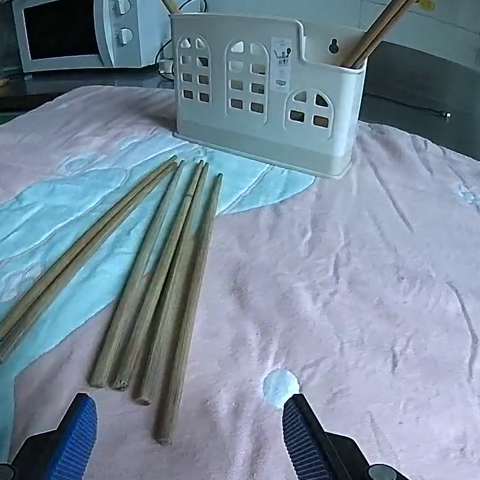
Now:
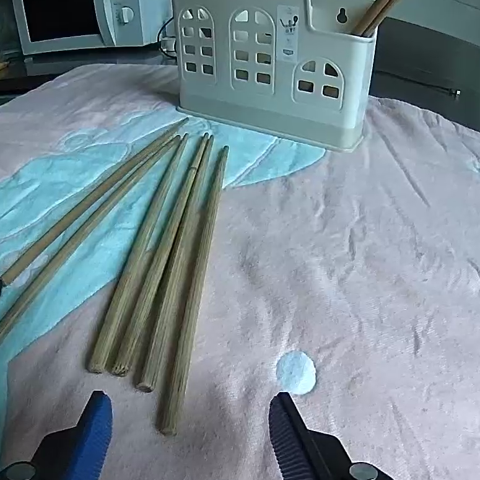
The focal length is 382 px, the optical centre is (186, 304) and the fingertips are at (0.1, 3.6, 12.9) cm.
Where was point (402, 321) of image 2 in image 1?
[382, 341]
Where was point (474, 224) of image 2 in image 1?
[455, 247]
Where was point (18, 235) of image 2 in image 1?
[22, 255]
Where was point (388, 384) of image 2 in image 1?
[367, 399]
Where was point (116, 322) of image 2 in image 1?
[116, 341]
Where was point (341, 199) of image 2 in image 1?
[328, 225]
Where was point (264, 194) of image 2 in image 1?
[254, 221]
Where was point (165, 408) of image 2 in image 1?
[162, 420]
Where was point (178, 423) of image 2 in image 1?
[173, 433]
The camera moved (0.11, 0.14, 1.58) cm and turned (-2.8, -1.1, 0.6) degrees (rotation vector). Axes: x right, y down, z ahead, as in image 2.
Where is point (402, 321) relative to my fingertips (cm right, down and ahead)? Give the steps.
In image 1: (382, 341)
Lens distortion: too large to triangulate
Depth by eye ≈ 17.2 cm
Right of the camera ≈ 11.0 cm
Down from the camera ≈ 0.8 cm
From the fingertips = (right, down, depth) − fingertips = (11.0, 0.8, 17.2) − (0.1, 3.6, 12.9) = (10.9, -2.8, 4.3) cm
Would closing now pinch that exact spot? no
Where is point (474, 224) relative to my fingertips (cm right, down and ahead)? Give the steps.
In image 1: (455, 247)
Lens distortion: too large to triangulate
Depth by eye ≈ 22.4 cm
Right of the camera ≈ 21.8 cm
Down from the camera ≈ -6.1 cm
From the fingertips = (right, down, depth) − fingertips = (21.8, -6.1, 22.4) − (0.1, 3.6, 12.9) = (21.7, -9.7, 9.5) cm
Would closing now pinch that exact spot? no
